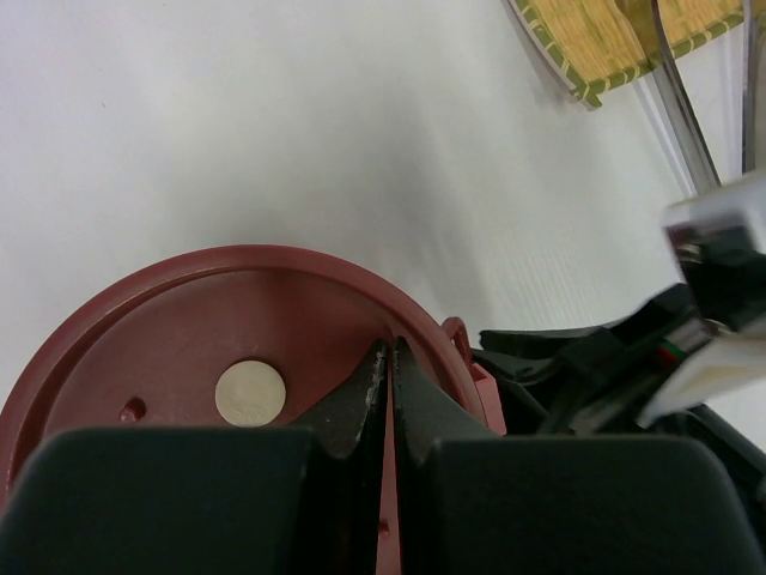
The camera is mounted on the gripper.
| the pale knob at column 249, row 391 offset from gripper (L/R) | 0.041 m left |
